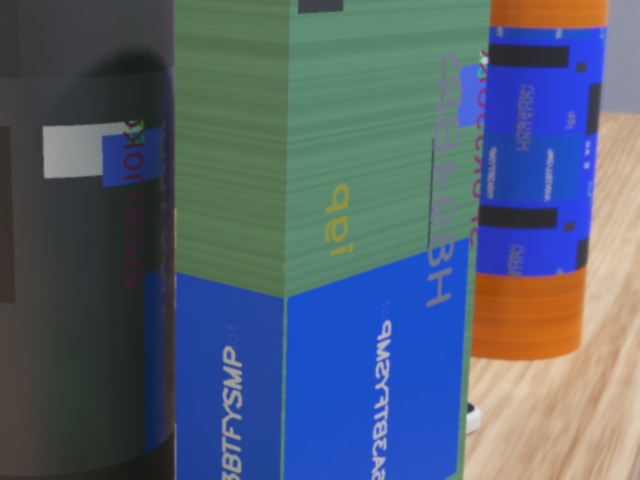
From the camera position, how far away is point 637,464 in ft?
1.65

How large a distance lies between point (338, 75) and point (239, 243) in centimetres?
4.9

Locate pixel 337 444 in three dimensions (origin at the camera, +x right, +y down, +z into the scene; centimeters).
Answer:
(0.5, 5.6, 34.7)

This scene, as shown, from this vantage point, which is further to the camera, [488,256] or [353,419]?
[488,256]

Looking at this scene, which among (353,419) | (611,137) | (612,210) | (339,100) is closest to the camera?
(339,100)

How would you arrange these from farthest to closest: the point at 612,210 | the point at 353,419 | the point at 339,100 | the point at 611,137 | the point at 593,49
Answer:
the point at 611,137, the point at 612,210, the point at 593,49, the point at 353,419, the point at 339,100

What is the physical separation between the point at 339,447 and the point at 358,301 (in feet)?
0.13

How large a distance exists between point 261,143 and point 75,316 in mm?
75

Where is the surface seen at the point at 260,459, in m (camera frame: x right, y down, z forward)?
(-0.015, 0.057, 0.332)

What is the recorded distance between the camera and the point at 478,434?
49.4cm

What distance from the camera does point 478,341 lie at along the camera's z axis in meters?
0.58

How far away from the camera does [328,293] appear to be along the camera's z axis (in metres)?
0.33

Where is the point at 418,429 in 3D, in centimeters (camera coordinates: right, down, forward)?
(2.9, 5.7, 38.1)

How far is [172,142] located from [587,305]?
36.1 centimetres

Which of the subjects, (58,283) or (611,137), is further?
(611,137)

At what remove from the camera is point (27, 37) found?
0.32 metres

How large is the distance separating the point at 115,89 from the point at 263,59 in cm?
5.0

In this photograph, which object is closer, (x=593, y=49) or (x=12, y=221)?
(x=12, y=221)

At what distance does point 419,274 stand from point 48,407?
0.363ft

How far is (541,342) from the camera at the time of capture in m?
0.58

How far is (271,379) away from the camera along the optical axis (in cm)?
32.4

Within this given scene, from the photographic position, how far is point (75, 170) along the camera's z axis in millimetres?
335

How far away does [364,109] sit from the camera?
331 mm
